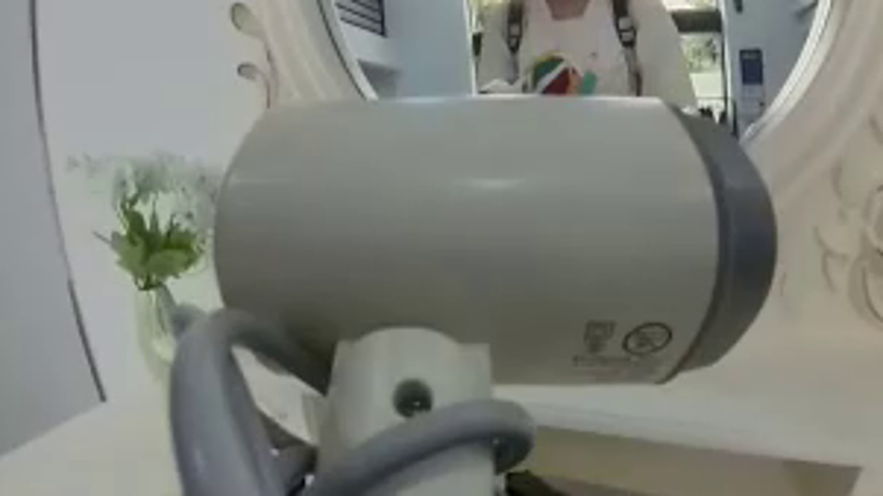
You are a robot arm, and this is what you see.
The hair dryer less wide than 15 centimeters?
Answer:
Yep.
